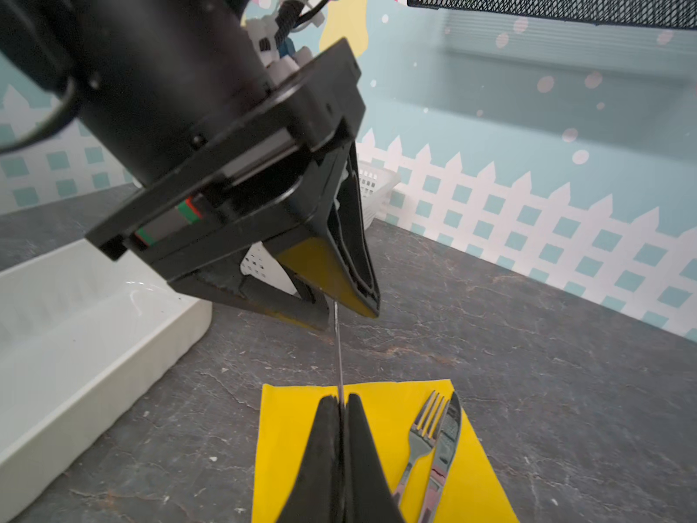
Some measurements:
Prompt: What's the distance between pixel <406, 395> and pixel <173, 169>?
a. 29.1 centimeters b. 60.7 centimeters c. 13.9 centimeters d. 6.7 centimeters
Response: a

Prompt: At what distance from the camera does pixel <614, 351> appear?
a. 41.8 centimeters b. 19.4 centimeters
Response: a

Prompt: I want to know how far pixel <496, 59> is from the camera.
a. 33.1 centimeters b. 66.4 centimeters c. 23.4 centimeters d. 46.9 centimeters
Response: d

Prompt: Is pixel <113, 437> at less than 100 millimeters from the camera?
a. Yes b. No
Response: b

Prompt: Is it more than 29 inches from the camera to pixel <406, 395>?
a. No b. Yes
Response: a

